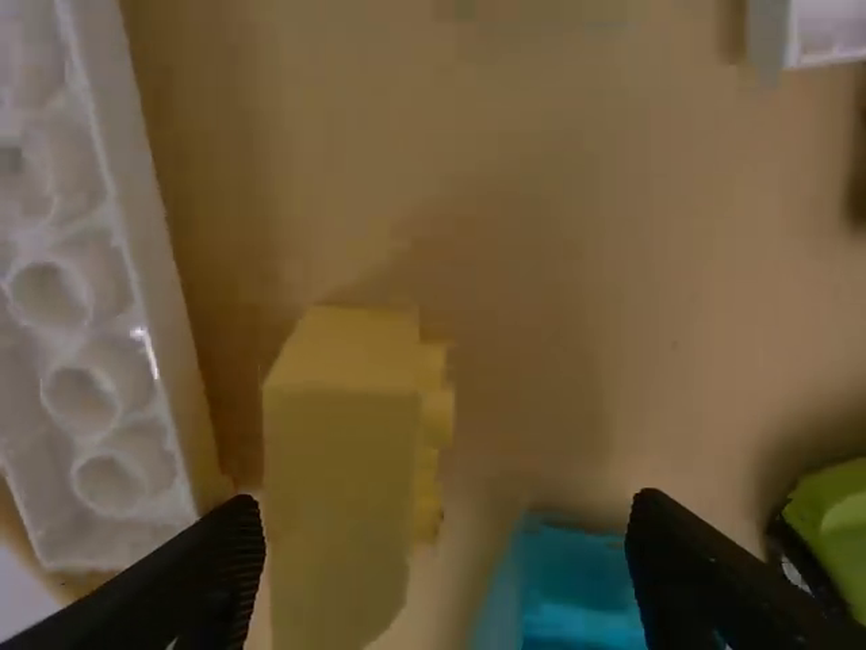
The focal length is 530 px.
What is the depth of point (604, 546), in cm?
10.9
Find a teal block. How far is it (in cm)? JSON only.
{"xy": [577, 591], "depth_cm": 9.9}
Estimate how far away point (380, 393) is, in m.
0.07
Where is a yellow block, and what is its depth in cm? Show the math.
Position in the image: (341, 474)
Opposite edges: (263, 477), (436, 479)
Span in the image = √((436 - 263)² + (479 - 477)²) = 173 px
Actual span ≈ 2.4 cm
Distance = focal length × actual span / span in the image = 530 × 2.4 / 173 = 7.4 cm
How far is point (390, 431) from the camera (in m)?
0.07
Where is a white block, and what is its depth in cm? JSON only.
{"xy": [114, 310], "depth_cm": 8.2}
